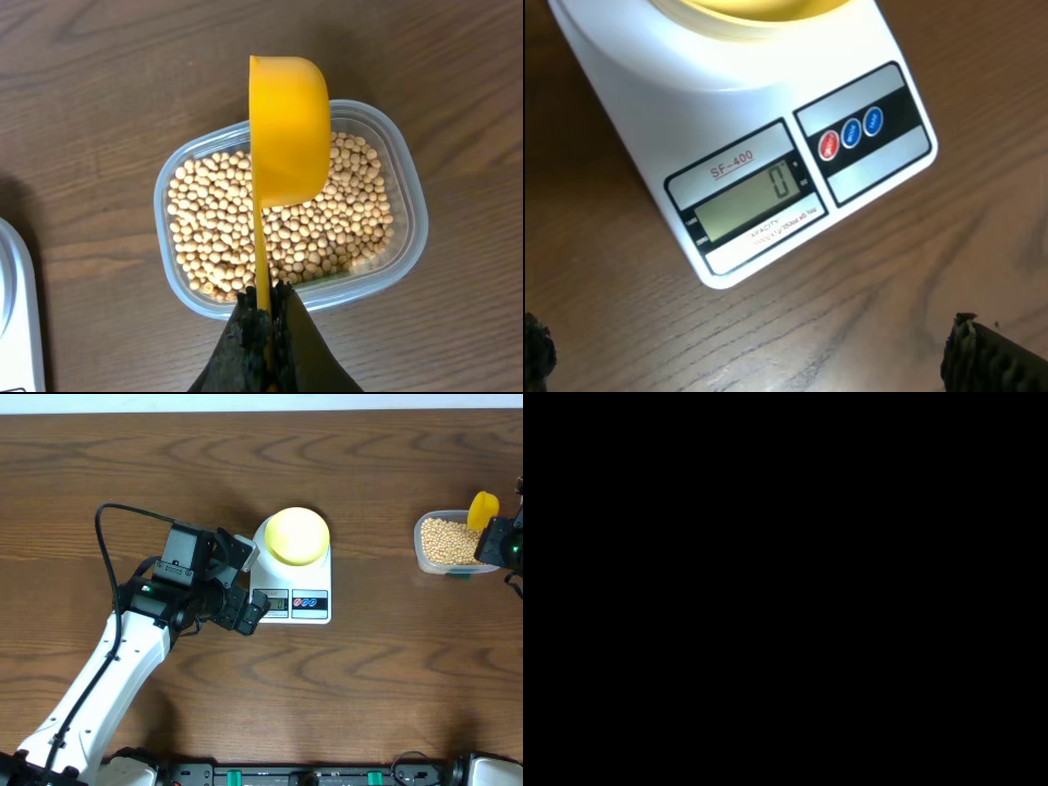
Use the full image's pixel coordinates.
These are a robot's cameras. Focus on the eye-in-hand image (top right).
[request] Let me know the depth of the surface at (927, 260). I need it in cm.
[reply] Depth: 26 centimeters.
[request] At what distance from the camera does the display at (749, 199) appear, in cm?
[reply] 21 centimeters from the camera.
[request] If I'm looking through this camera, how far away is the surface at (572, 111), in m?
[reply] Close to 0.20 meters.
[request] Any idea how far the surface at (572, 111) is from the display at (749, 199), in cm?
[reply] Somewhere around 10 centimeters.
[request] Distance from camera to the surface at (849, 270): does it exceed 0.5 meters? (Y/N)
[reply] N
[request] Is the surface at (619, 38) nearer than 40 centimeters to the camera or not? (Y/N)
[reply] Y
